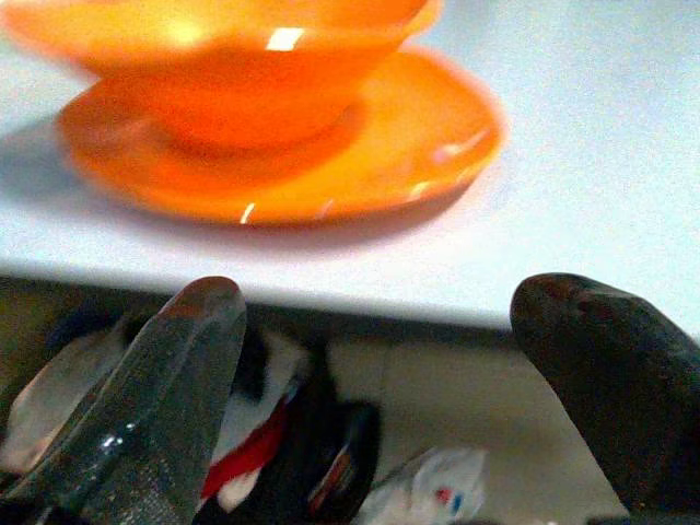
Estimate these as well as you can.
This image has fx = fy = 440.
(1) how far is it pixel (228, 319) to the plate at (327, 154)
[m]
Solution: About 0.143 m.
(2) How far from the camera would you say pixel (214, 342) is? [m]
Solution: About 0.079 m.
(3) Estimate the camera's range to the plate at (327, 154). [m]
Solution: About 0.214 m.
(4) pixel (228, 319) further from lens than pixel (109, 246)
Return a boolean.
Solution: False
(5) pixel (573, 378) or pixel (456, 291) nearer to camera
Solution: Pixel (573, 378).
